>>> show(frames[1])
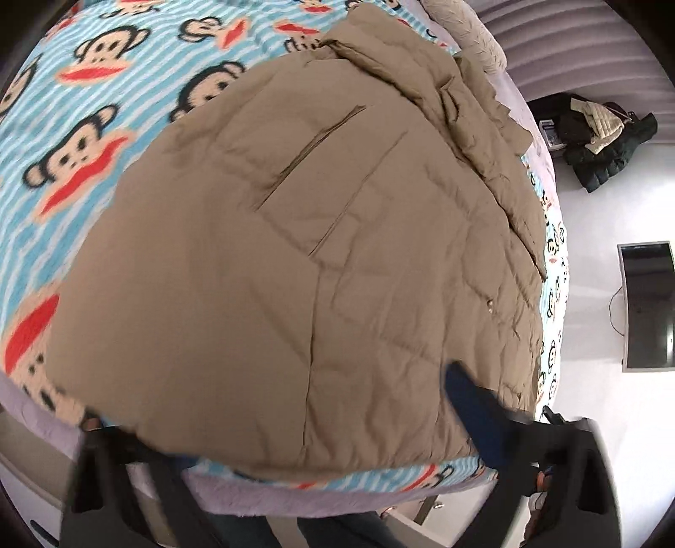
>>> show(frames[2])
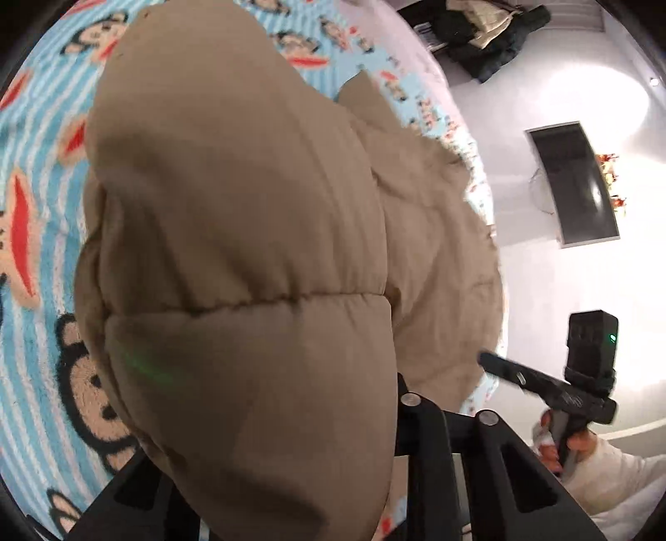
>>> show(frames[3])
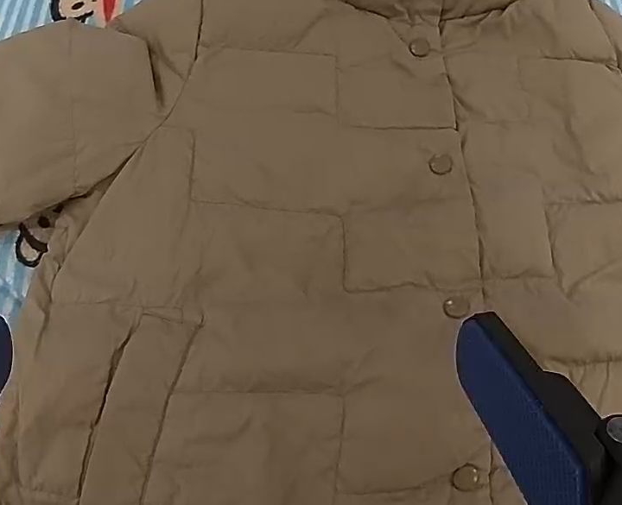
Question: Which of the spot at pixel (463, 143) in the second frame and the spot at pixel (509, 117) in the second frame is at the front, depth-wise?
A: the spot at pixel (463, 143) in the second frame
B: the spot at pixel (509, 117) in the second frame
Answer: A

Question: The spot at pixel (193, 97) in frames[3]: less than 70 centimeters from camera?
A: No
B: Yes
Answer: B

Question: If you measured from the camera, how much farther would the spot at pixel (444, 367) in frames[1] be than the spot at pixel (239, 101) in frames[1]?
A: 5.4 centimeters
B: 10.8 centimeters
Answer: A

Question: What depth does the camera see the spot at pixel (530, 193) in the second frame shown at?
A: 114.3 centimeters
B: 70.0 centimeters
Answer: A

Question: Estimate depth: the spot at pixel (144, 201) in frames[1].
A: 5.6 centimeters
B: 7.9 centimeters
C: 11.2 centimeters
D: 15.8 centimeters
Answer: B

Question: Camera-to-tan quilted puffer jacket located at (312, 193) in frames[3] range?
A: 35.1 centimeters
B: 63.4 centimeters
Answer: A

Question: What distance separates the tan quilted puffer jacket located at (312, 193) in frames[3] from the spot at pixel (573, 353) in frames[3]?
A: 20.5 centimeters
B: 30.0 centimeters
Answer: A

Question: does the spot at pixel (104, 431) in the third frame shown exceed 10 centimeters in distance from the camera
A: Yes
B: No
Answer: A

